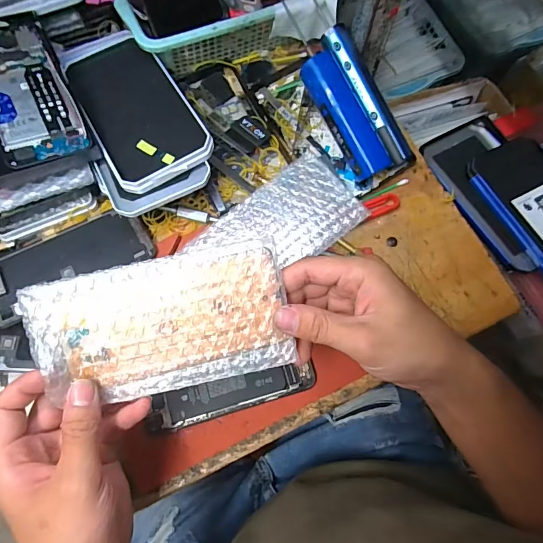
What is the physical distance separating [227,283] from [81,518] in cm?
16.5

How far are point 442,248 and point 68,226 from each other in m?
0.387

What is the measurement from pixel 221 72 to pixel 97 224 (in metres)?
0.219

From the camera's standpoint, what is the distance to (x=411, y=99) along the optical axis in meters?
0.571

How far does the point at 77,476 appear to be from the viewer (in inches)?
9.48

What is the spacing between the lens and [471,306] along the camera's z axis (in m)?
0.398

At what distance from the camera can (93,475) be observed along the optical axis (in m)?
0.246

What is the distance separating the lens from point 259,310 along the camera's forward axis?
280 mm

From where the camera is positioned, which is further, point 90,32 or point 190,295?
point 90,32

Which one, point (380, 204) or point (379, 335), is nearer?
point (379, 335)

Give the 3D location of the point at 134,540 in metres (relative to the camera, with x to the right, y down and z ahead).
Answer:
(-0.171, 0.335, 0.501)

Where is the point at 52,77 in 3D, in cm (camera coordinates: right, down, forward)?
(-20.7, -18.3, 38.0)

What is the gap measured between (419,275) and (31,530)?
14.47 inches

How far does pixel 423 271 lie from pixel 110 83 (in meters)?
0.375

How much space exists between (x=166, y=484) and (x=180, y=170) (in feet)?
0.912

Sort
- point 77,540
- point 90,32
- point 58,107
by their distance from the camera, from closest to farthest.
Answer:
point 77,540 → point 58,107 → point 90,32

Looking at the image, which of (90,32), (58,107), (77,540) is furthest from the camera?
(90,32)

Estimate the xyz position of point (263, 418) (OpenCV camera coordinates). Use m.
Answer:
(-0.007, 0.133, 0.362)

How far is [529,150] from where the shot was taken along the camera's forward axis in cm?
44.1

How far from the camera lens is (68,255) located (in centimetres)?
39.1

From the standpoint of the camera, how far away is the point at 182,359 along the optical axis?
27.8 centimetres

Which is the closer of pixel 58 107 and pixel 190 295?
pixel 190 295

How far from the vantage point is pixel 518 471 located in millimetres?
285
